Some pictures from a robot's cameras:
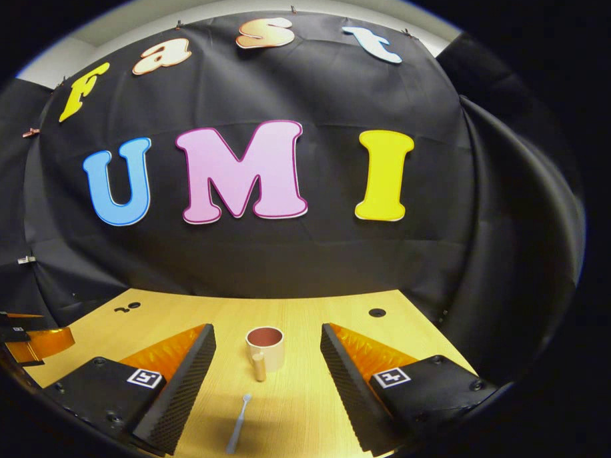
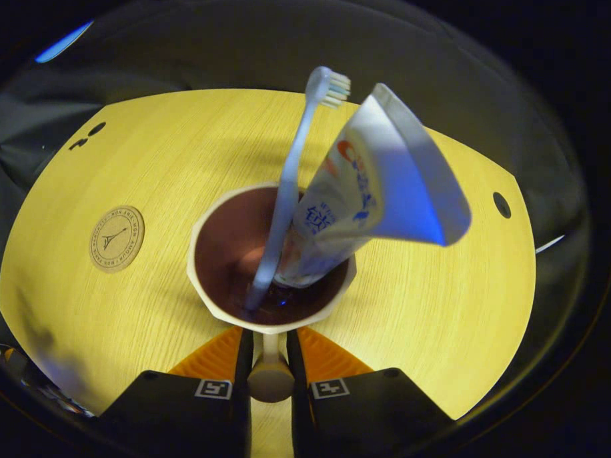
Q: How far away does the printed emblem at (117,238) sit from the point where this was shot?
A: 7.1 in
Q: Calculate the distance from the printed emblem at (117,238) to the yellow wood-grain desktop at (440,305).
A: 15.1 in
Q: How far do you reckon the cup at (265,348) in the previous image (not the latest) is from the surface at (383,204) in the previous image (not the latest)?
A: 20.0 in
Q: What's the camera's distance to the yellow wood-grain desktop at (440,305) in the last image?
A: 7.5 in
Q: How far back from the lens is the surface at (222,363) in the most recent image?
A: 3.2 in
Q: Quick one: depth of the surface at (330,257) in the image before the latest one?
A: 25.0 in
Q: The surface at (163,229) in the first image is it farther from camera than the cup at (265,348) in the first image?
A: yes
